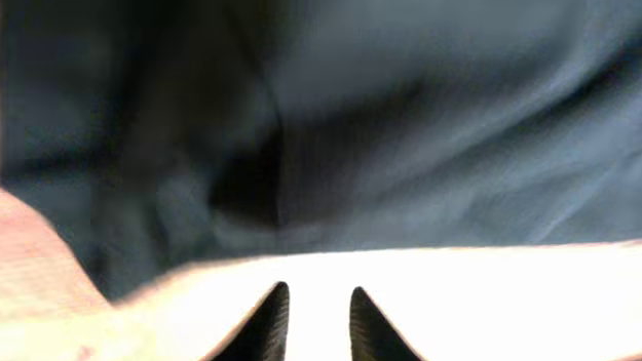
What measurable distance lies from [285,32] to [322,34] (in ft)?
0.03

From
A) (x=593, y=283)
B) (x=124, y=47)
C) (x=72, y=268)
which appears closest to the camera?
(x=124, y=47)

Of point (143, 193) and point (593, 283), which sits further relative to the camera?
point (593, 283)

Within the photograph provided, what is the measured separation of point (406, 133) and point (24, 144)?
0.402 feet

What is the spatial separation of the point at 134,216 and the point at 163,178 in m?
0.02

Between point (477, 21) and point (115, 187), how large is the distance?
127 mm

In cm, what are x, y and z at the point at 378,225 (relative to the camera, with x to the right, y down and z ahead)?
(2.5, 1.9, 14.3)

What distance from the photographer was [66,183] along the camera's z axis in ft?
0.36

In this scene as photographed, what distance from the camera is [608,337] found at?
0.29 metres

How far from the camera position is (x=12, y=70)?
9.0cm

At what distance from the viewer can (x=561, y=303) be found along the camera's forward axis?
0.23 meters

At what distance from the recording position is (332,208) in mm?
132

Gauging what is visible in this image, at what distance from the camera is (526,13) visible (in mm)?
100

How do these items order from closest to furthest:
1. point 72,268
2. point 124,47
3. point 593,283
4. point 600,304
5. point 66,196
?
point 124,47, point 66,196, point 72,268, point 593,283, point 600,304

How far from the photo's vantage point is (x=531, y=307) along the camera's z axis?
0.746 ft

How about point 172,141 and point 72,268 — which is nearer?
point 172,141

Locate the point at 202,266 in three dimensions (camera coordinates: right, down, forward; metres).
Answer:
(-0.052, 0.038, 0.148)

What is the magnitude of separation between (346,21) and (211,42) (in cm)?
3.8

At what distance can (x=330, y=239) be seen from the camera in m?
0.15

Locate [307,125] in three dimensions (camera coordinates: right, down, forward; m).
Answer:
(-0.004, -0.018, 0.112)

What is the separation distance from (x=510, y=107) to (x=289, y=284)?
4.89 inches

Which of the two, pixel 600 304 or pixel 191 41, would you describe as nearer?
pixel 191 41

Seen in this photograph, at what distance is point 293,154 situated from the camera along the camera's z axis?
0.12 metres
